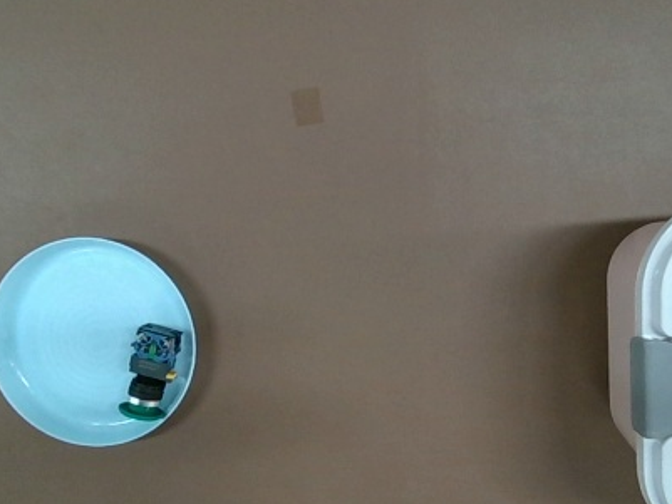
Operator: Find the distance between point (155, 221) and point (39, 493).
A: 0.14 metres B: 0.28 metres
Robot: B
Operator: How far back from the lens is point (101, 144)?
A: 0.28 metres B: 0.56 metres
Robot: B
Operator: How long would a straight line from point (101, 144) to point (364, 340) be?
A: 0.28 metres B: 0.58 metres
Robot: A
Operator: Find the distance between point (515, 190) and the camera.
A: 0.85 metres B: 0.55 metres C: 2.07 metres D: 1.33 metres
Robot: B
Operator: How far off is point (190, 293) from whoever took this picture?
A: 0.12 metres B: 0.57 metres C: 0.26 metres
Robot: B
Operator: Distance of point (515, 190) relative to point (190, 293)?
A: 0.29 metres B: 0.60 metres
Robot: A
